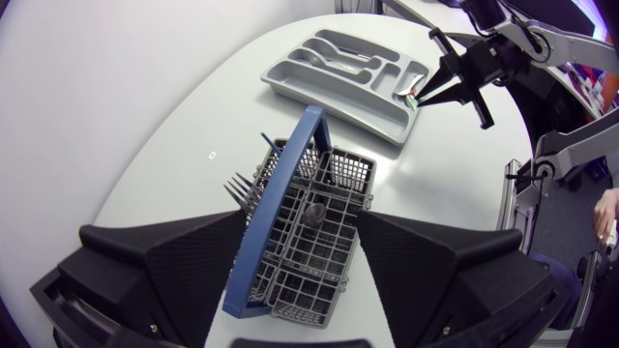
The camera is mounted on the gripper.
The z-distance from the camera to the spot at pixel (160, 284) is 4 cm.
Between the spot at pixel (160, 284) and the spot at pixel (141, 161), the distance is 63 cm.
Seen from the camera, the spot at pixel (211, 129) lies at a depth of 52 cm.
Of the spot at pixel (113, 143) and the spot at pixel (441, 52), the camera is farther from the spot at pixel (441, 52).
